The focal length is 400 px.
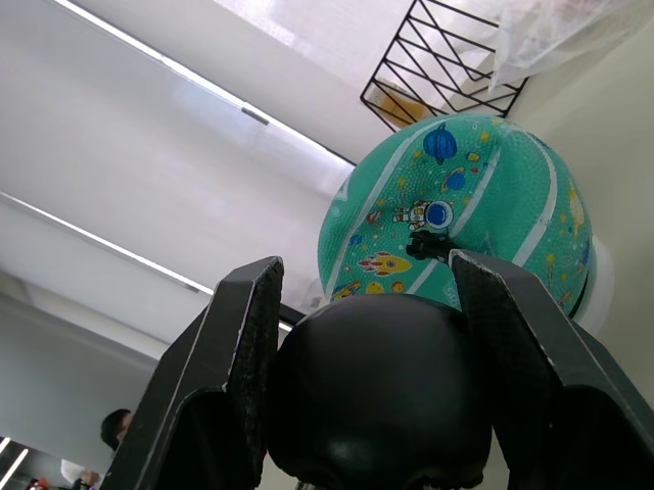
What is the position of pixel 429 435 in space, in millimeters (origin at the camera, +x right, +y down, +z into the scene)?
(16, 31, 64)

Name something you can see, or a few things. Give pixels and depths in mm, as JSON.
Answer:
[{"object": "black T-handle", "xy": [429, 245], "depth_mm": 255}]

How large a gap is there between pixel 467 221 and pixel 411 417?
200 millimetres

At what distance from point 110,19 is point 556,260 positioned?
113.1 centimetres

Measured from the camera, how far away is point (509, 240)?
0.226m

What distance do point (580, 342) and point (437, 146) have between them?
199mm

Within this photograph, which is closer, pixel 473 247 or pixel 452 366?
pixel 452 366

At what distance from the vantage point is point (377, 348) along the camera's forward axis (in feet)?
0.241

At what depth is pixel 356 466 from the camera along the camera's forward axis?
0.062m

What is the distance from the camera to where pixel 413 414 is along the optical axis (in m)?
0.065

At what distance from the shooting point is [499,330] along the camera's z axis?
0.241 ft

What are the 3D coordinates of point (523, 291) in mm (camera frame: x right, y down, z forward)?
(35, 9, 71)

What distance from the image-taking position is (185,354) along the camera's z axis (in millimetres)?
63

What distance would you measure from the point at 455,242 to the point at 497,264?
17.5cm

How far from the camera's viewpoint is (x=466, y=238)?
24.6cm

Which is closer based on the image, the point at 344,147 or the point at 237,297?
the point at 237,297

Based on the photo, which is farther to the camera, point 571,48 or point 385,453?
point 571,48

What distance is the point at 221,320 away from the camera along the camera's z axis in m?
0.068
